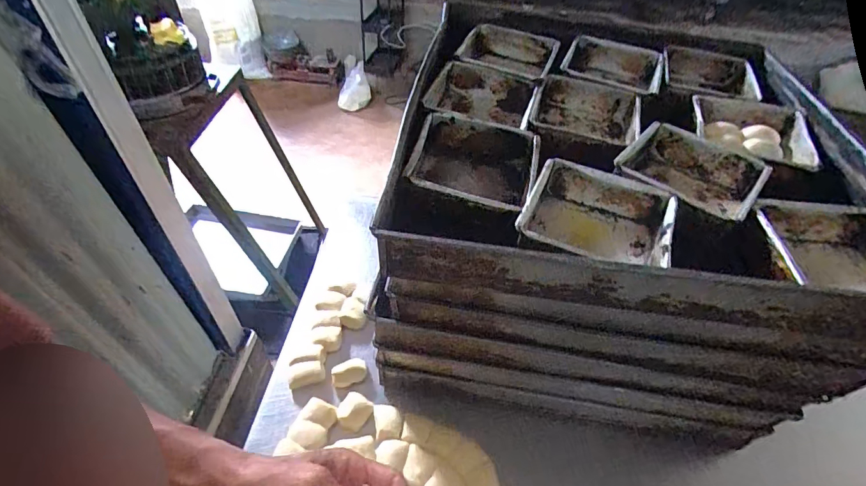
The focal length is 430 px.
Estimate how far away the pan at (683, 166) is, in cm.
43.6
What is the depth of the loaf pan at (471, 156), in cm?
43.1
